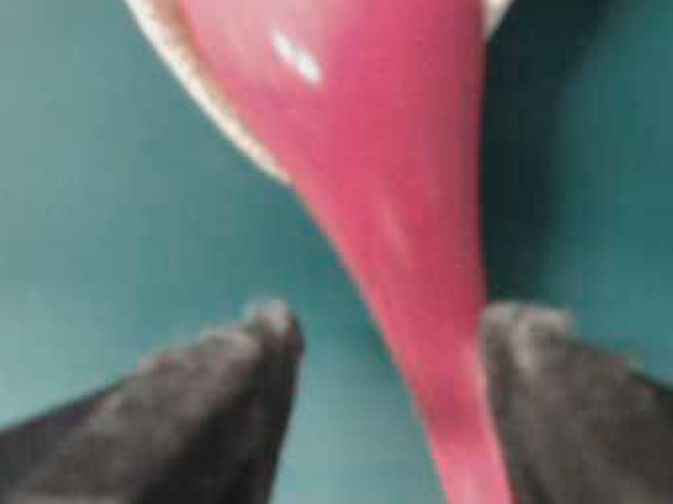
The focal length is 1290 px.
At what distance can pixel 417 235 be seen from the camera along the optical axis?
16.4 cm

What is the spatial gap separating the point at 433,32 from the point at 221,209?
0.053 m

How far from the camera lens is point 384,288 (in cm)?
16.9

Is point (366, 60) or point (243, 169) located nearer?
point (366, 60)

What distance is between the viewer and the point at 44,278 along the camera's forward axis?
19.6cm

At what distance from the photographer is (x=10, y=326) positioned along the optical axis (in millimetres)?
197

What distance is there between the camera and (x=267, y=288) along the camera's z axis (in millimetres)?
198

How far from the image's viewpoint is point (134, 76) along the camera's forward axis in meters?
0.195

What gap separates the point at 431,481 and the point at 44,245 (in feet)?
0.228

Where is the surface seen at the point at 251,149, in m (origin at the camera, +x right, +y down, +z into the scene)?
(-0.011, -0.014, 0.173)

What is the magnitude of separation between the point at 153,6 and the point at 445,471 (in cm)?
7.5

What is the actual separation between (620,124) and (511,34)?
0.072ft

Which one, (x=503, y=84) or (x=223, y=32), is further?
(x=503, y=84)

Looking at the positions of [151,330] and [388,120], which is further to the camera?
[151,330]

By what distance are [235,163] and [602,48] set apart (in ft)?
0.193

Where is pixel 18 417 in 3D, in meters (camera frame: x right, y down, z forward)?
(-0.048, 0.025, 0.198)

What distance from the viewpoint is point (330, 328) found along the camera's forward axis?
0.652ft

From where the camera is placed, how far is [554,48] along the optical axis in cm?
19.6

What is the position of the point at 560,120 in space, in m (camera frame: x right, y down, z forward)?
(0.035, -0.020, 0.198)

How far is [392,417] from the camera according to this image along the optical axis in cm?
20.0
